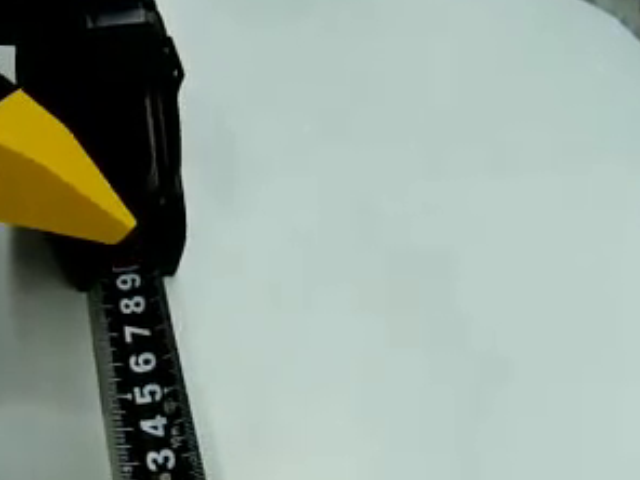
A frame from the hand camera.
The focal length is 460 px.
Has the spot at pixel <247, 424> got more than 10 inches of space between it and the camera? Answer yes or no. No
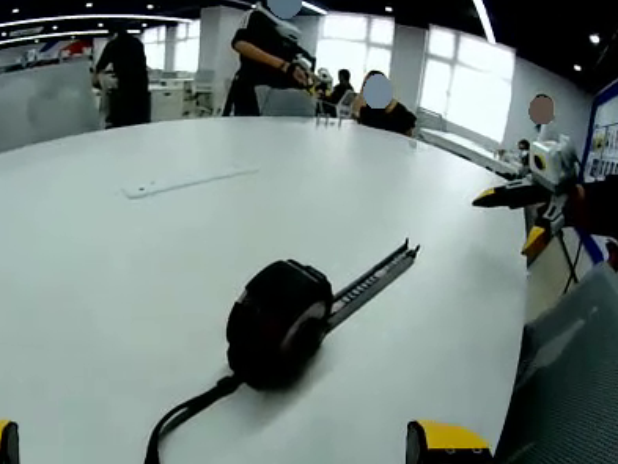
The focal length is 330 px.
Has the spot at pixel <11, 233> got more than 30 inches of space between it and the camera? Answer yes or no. No
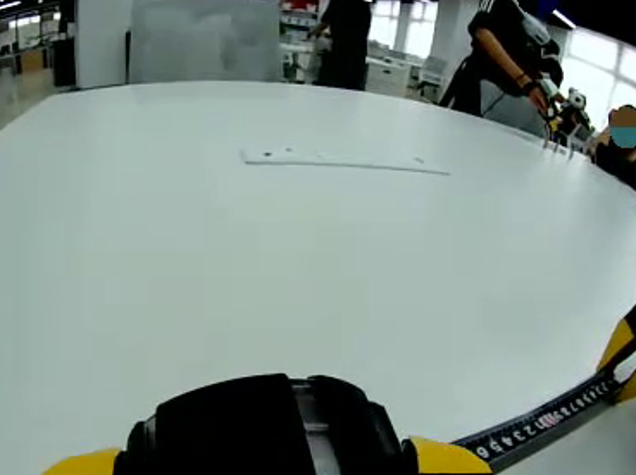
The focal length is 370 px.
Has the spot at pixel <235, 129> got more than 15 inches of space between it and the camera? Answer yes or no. Yes
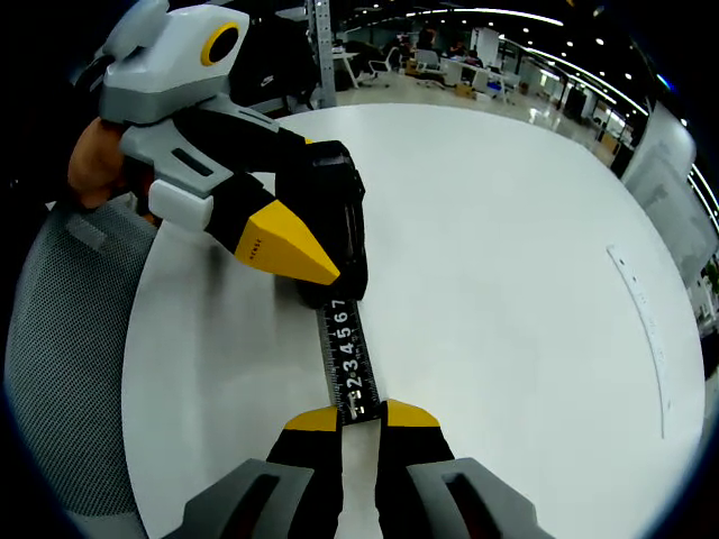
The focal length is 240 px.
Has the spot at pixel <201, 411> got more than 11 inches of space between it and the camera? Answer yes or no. No
